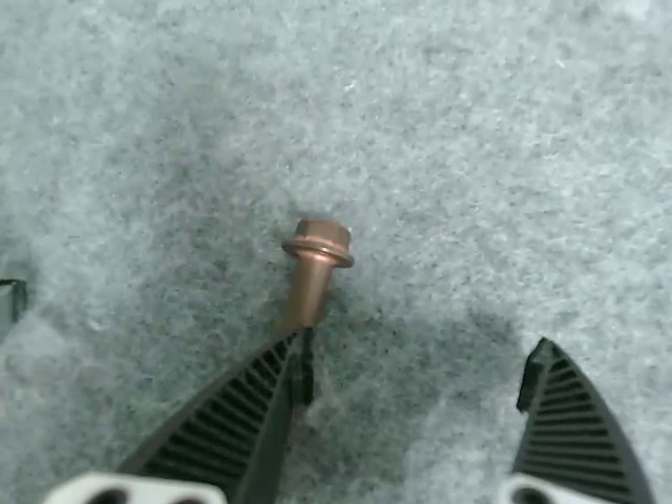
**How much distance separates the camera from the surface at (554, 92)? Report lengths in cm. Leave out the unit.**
15.0

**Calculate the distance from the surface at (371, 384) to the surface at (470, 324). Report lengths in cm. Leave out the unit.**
3.1

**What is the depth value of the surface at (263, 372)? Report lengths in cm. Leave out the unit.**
10.5

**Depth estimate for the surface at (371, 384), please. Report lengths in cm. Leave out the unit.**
12.6

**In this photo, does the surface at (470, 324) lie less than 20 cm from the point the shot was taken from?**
yes

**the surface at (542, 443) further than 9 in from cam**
no

